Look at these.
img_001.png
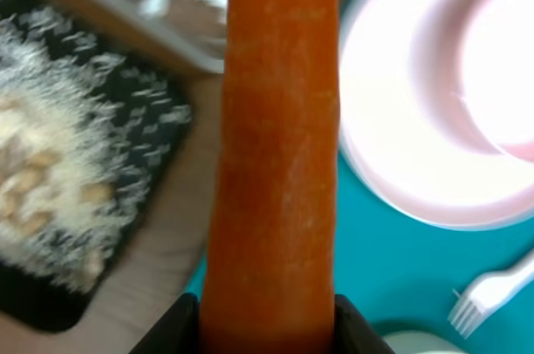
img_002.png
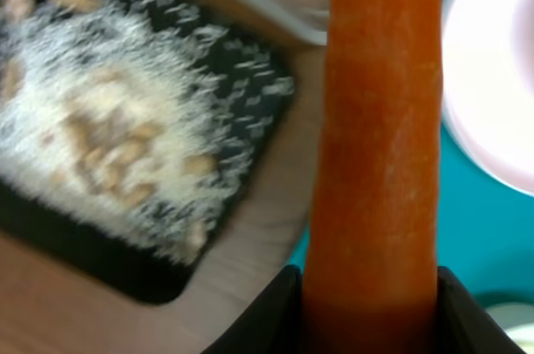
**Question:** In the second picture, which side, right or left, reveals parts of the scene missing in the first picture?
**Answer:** left

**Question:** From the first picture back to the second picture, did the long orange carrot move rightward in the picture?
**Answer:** yes

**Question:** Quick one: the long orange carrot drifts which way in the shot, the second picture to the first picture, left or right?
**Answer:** left

